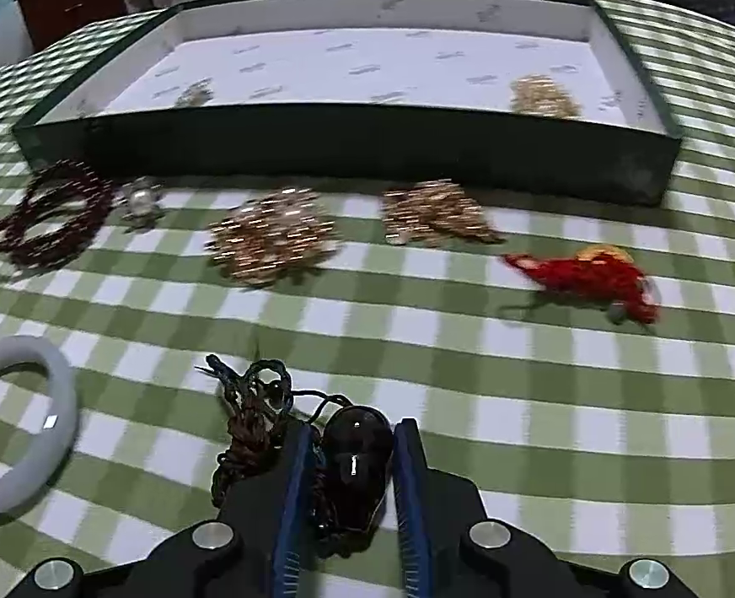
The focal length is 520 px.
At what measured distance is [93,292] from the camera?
184 mm

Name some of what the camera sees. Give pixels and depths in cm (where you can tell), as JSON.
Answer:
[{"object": "red knot charm", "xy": [589, 278], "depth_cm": 15.9}, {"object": "dark pendant", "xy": [353, 468], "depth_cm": 11.3}, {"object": "knotted cord", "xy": [252, 413]}, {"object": "pearl brooch", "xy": [142, 202], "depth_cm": 20.2}, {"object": "green tray", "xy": [353, 148], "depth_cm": 20.6}, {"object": "dark bead bracelet", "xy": [50, 215]}]

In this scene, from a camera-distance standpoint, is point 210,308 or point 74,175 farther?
point 74,175

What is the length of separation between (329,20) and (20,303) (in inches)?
11.71

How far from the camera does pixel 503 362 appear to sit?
150mm

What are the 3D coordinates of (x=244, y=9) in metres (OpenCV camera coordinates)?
(-0.095, -0.230, 0.359)

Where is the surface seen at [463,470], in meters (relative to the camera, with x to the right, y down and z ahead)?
(0.025, 0.044, 0.128)

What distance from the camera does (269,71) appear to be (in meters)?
0.31

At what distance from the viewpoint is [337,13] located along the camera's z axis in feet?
1.15

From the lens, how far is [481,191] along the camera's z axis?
0.21 meters

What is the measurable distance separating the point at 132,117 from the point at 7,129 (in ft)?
0.70

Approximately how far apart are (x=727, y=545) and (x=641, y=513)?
2.9 centimetres

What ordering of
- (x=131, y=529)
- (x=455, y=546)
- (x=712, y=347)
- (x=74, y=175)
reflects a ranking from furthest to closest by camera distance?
1. (x=74, y=175)
2. (x=712, y=347)
3. (x=131, y=529)
4. (x=455, y=546)

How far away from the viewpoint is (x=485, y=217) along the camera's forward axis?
195 mm

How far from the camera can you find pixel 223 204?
0.701 ft

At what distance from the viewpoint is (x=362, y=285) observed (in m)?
0.17

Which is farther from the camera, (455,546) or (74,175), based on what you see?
(74,175)

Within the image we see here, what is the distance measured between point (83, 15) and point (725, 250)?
91.11 inches
